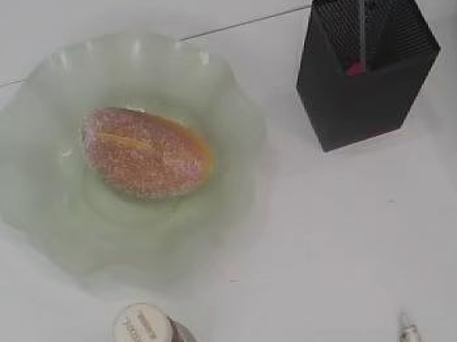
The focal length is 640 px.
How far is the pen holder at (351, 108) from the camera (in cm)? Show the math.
True span ≈ 11.9 cm
Opposite edges: (298, 83), (433, 38)
Apparent span = sqrt((433 - 298)^2 + (83 - 38)^2) = 142 px
Depth = focal length * true span / apparent span = 640 * 11.9 / 142 = 53.6 cm
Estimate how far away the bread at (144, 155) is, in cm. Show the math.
True span ≈ 10.7 cm
Opposite edges: (83, 142), (212, 170)
Apparent span = sqrt((212 - 83)^2 + (170 - 142)^2) = 132 px
Depth = focal length * true span / apparent span = 640 * 10.7 / 132 = 51.9 cm
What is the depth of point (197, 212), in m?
0.537
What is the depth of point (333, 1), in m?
0.481
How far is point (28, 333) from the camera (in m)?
0.521
